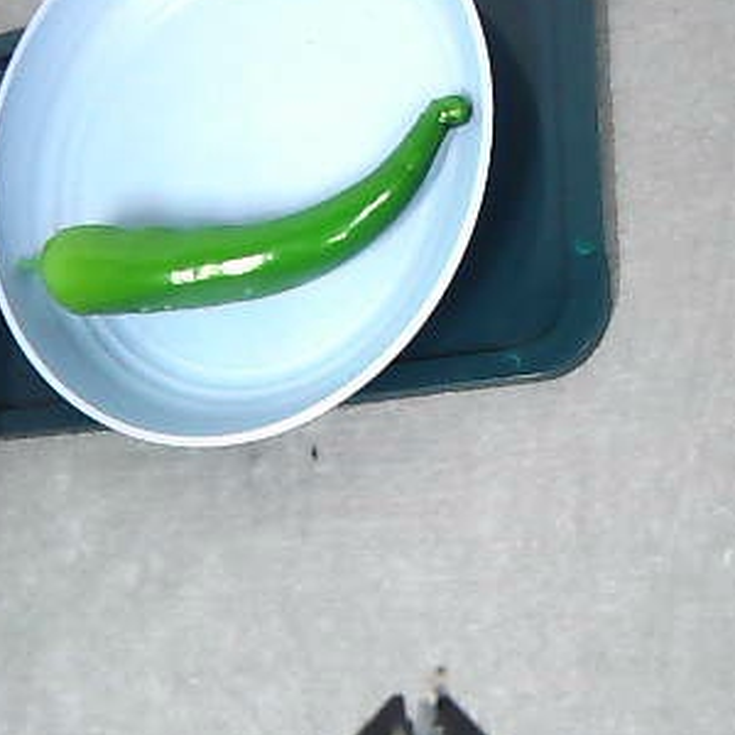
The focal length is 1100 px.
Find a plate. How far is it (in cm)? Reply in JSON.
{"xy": [229, 52], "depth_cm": 40.3}
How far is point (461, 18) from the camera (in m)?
0.347
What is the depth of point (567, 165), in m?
0.359
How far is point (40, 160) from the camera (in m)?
0.413
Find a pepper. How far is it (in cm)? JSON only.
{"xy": [251, 253], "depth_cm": 36.7}
